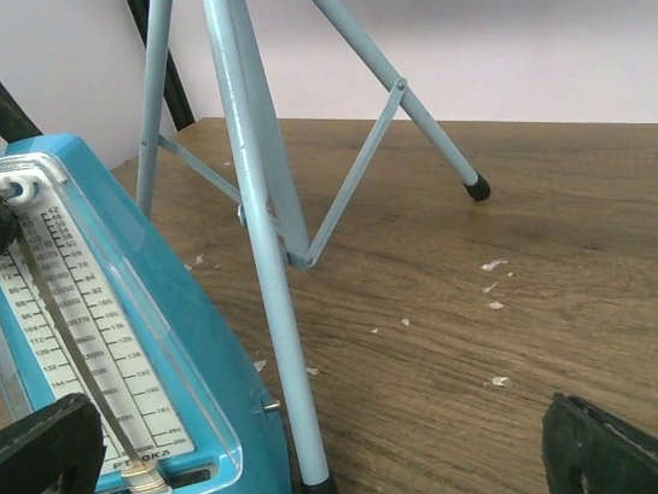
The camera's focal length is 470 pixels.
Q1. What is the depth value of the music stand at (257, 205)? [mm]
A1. 218 millimetres

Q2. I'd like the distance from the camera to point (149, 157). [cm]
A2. 36.5 centimetres

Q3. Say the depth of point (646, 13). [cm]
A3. 46.5 centimetres

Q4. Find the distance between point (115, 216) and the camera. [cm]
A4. 16.4 centimetres

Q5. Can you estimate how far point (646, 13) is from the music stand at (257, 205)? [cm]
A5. 46.8 centimetres

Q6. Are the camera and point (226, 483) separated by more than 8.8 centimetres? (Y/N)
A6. Y

